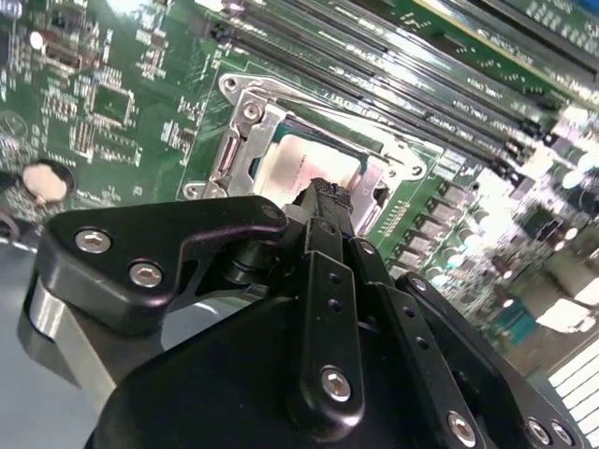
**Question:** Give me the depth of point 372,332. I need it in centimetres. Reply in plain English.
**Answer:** From the lens, point 372,332 is about 9.1 cm away.

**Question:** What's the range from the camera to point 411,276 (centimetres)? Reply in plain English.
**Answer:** From where the picture was taken, point 411,276 is about 12.0 cm away.

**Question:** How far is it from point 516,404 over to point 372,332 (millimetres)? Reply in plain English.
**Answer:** The segment joining point 516,404 and point 372,332 has a length of 34 mm.

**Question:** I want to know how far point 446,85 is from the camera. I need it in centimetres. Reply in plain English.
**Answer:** The z-distance from the camera to point 446,85 is 15.6 cm.

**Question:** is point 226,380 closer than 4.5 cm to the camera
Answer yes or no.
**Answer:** No.

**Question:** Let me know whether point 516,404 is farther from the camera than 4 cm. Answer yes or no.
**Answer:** Yes.

